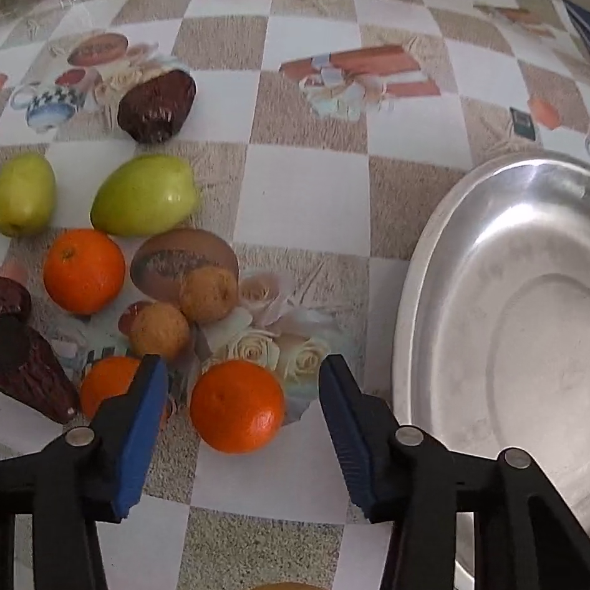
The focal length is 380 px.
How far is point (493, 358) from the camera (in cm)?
14.6
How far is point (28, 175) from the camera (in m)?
0.17
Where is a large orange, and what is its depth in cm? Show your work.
Pixel: (236, 404)
Edge pixels: (189, 406), (284, 406)
Span in pixels = 284 − 189 = 95 px
Actual span ≈ 3.4 cm
Depth = focal length × actual span / span in pixels = 380 × 3.4 / 95 = 13.6 cm
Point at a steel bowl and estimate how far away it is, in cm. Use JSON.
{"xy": [544, 333], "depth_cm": 14.6}
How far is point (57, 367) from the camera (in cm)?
14.8
